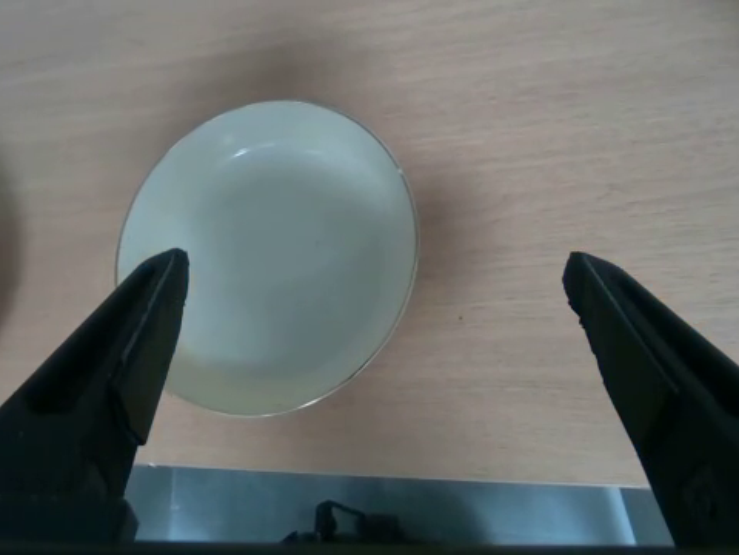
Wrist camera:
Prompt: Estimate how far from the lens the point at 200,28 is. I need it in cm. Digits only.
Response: 30.0

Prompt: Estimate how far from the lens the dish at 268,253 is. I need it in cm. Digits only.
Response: 25.4

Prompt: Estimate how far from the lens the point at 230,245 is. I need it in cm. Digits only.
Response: 25.6

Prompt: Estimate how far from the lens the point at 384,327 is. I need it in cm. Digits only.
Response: 21.3

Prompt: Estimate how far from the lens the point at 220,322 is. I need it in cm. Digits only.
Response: 24.2

